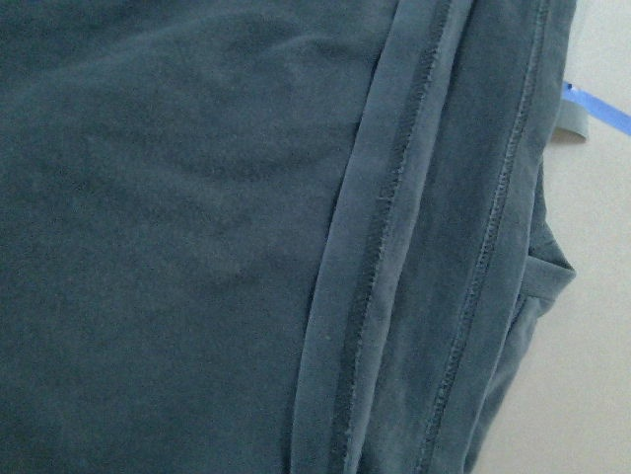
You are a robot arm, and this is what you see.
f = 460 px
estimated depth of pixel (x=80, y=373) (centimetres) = 15.5
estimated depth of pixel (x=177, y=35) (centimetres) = 17.6
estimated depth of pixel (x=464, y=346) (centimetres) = 19.2
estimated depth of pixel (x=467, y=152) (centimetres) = 19.9
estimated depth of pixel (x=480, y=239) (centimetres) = 19.6
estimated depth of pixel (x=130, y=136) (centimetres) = 16.6
